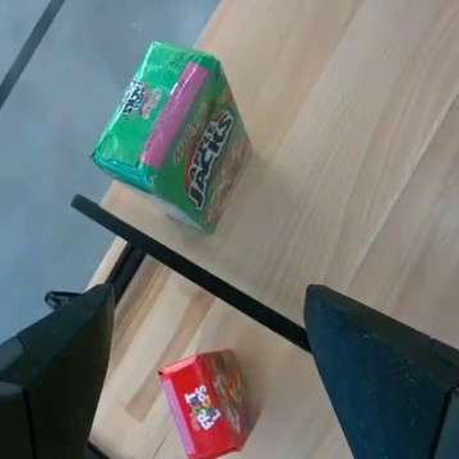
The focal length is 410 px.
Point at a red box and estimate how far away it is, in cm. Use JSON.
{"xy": [204, 389], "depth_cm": 30.8}
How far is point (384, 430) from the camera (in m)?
0.073
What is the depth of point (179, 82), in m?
0.196
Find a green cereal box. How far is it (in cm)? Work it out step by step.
Pixel: (172, 148)
Opposite edges: (151, 195), (217, 61)
Apparent size = √((217 − 151)² + (195 − 61)²) = 149 px
True size ≈ 7.2 cm
Depth = focal length × true size ÷ apparent size = 410 × 7.2 ÷ 149 = 19.8 cm
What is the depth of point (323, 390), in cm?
39.4
